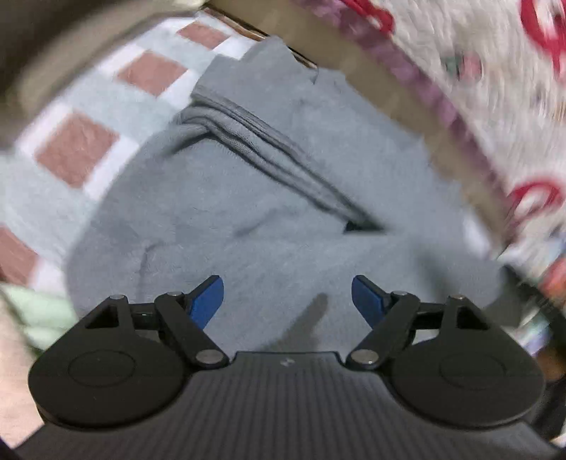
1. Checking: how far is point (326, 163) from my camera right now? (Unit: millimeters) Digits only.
294
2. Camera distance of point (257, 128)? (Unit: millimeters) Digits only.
251
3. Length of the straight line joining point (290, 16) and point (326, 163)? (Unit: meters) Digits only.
0.276
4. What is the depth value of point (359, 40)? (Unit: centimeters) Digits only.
35.6
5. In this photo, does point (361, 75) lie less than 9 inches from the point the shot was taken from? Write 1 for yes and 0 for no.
0
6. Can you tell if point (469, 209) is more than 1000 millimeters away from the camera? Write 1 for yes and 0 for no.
0
